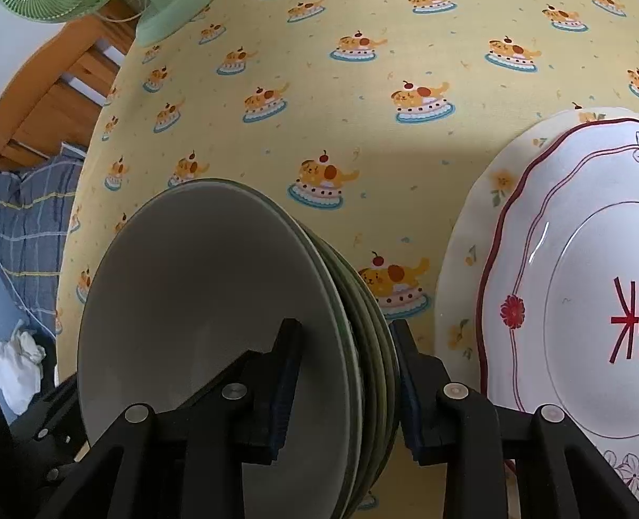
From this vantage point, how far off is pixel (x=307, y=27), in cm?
Roughly 23 cm from the viewpoint.
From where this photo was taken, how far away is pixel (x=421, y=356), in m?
Roughly 0.09 m from the viewpoint.
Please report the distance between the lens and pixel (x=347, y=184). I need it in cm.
Pixel (x=347, y=184) sits about 18 cm away.
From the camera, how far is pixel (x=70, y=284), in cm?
The depth is 28 cm.
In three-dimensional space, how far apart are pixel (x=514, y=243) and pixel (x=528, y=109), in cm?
I get 11 cm.
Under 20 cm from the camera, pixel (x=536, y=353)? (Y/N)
Y.
